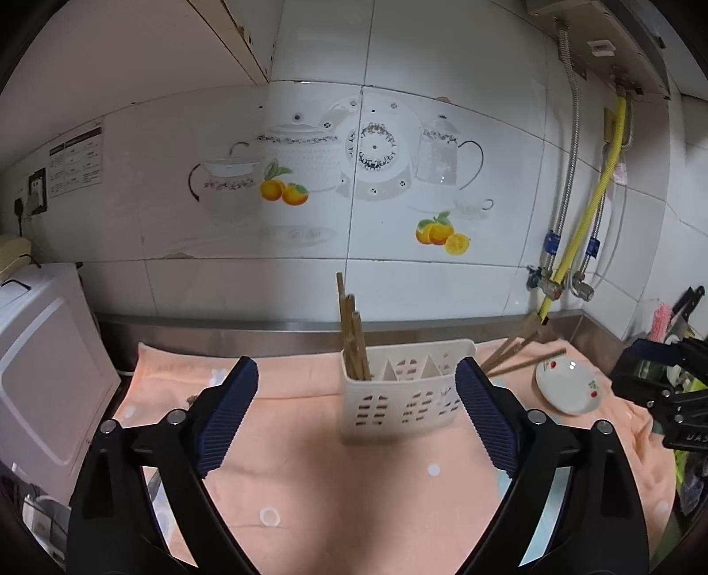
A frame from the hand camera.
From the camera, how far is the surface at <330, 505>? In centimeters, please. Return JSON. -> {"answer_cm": 26.0}
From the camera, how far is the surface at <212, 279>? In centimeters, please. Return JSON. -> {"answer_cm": 37.6}
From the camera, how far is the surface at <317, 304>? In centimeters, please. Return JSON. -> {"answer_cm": 42.5}
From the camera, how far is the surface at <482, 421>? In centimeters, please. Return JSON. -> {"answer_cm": 8.7}
